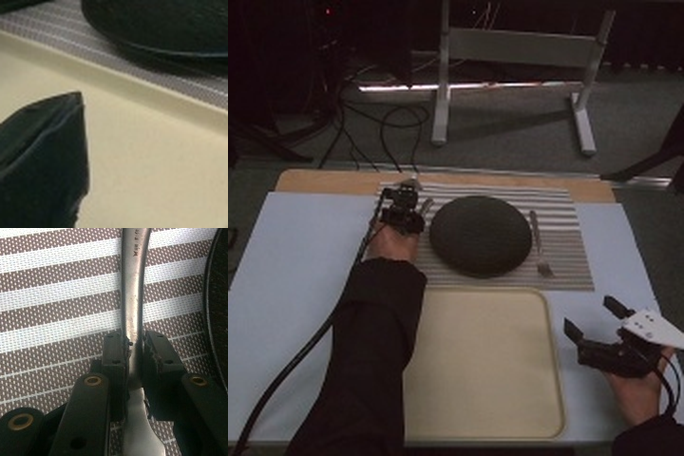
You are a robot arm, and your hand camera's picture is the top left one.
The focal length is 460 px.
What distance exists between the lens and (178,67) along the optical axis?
0.29 m

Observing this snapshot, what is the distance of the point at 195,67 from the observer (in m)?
0.29

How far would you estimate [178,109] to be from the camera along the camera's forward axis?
0.818 ft

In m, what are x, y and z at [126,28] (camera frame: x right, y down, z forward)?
(0.009, -0.060, 0.322)

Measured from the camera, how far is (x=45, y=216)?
0.264 feet

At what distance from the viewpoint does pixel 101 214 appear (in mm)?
211

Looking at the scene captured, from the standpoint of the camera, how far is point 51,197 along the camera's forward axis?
82mm

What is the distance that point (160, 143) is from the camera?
24.0 centimetres

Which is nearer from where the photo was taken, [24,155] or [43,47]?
[24,155]

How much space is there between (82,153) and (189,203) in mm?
122

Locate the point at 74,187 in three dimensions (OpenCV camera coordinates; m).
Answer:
(-0.007, 0.014, 0.091)

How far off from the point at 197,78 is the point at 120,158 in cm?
7.8

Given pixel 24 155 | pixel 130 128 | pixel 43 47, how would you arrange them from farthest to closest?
1. pixel 43 47
2. pixel 130 128
3. pixel 24 155

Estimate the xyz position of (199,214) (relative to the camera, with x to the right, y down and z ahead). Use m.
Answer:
(0.037, 0.044, 0.199)

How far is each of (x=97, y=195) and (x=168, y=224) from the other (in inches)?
1.53

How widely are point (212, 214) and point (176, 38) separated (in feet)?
0.48

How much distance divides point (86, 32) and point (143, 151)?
14.5cm

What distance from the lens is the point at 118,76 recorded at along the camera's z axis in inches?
10.81

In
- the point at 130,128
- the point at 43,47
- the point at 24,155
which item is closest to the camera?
the point at 24,155

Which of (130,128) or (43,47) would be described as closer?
(130,128)

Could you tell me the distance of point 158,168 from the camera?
226 millimetres

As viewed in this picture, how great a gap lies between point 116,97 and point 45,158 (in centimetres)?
19.8
